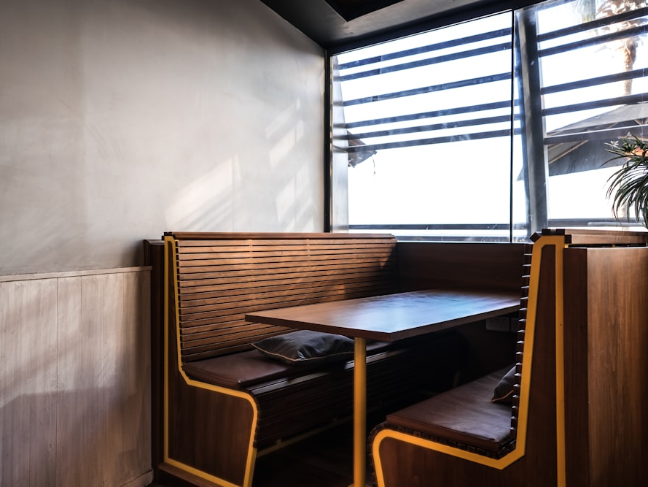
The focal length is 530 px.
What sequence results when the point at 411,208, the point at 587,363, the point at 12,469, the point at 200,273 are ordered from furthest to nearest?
the point at 411,208 → the point at 200,273 → the point at 12,469 → the point at 587,363

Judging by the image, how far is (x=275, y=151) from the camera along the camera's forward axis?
3.80 m

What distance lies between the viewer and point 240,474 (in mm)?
2327

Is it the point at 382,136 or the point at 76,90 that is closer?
the point at 76,90

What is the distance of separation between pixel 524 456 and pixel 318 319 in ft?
2.95

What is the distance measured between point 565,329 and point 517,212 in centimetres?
222

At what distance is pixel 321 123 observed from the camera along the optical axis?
14.2 ft

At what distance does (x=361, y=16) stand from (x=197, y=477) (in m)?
3.16

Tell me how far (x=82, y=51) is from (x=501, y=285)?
2.73 m

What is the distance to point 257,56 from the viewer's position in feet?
11.9

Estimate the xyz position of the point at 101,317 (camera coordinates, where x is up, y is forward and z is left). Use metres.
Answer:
(-0.35, 2.54, 1.06)

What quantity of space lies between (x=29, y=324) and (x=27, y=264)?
0.25 meters

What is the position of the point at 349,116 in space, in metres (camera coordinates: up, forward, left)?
(1.04, 4.34, -0.21)

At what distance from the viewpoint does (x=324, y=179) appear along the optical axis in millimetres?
4360

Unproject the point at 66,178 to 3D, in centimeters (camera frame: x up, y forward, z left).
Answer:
(30, 244, 118)

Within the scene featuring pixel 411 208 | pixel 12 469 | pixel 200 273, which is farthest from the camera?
pixel 411 208

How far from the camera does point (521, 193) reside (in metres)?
3.52

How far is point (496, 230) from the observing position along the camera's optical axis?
3.61 m

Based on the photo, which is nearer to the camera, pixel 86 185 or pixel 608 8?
pixel 86 185

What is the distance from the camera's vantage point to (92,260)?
100 inches

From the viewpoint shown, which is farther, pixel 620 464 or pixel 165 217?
pixel 165 217

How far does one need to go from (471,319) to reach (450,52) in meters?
2.38

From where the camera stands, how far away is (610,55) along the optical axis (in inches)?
126
